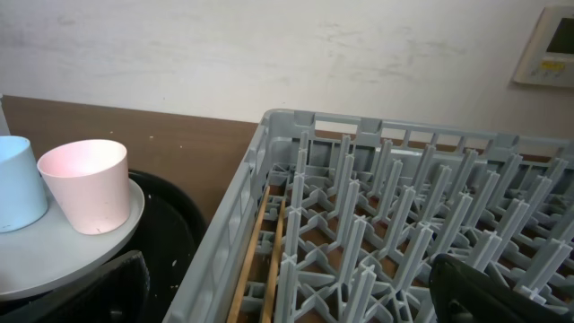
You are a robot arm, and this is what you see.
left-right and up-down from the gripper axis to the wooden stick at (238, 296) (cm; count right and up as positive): [-4.0, -13.7]
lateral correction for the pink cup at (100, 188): left
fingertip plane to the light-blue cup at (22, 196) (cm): 18.8
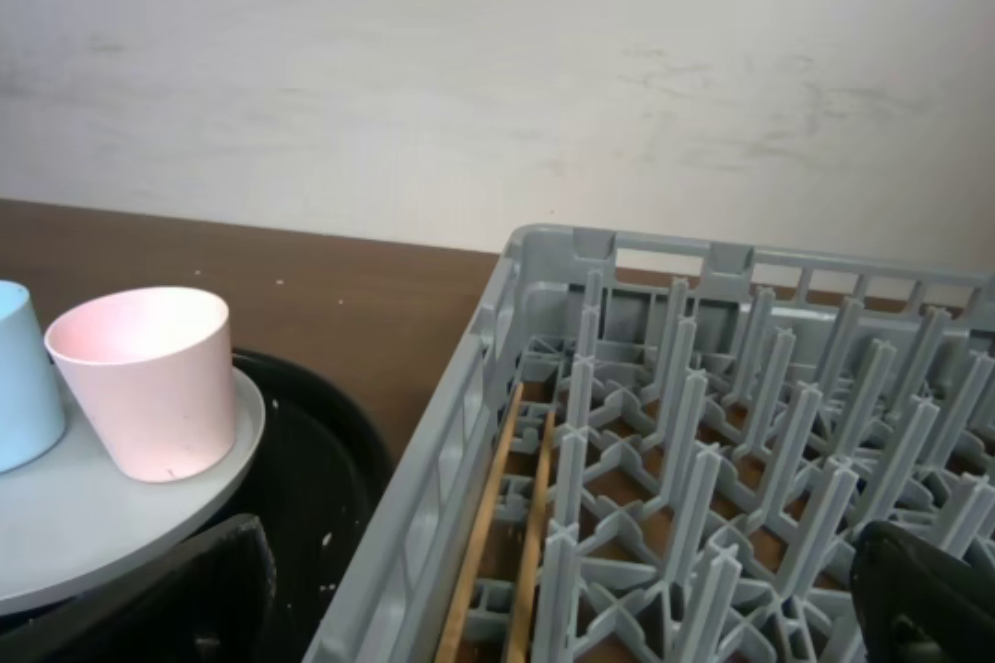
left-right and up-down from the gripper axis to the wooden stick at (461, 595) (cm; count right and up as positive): [-4.0, -13.7]
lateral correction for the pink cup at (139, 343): left
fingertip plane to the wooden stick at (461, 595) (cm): 11.2
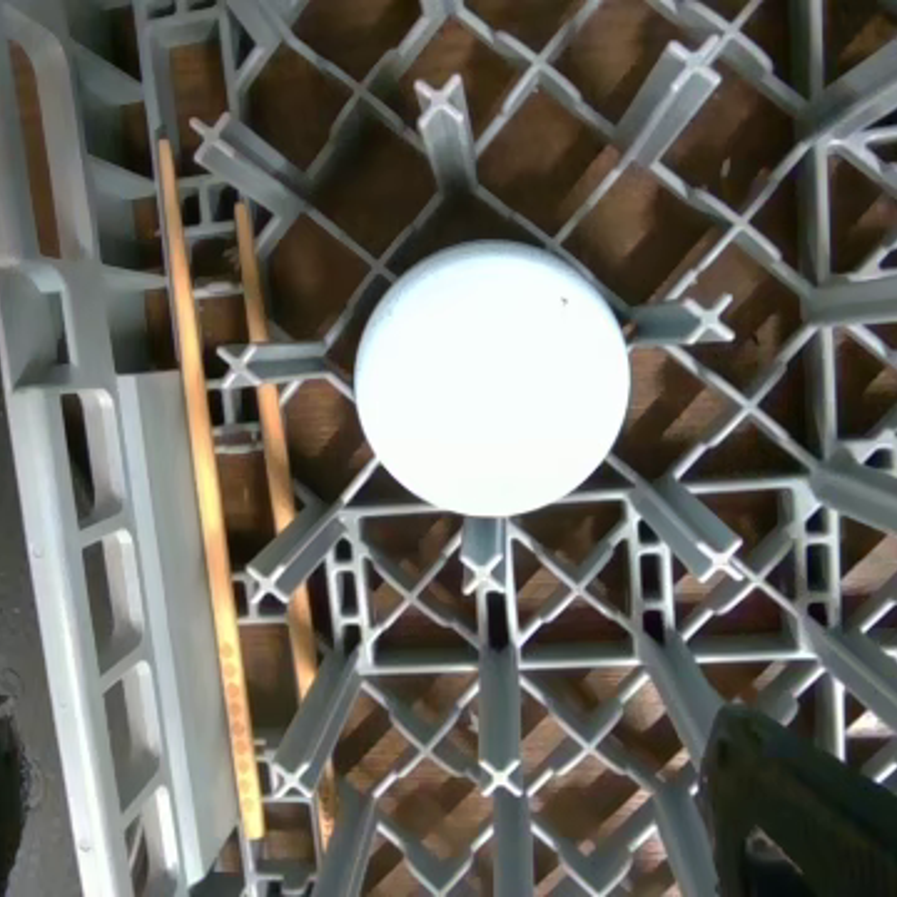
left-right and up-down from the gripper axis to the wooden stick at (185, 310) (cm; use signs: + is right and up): [-5.6, +0.1]
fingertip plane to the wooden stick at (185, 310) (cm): 18.9
